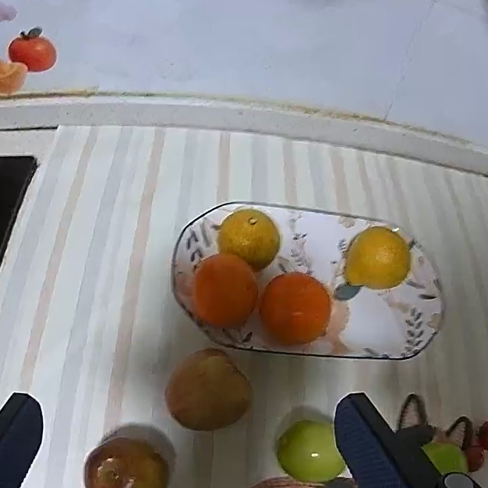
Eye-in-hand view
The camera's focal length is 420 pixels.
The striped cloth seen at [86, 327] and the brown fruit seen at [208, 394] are 143 mm apart.
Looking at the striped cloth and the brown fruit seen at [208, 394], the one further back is the striped cloth.
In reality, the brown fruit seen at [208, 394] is 61 mm wide.
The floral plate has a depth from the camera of 379 mm.
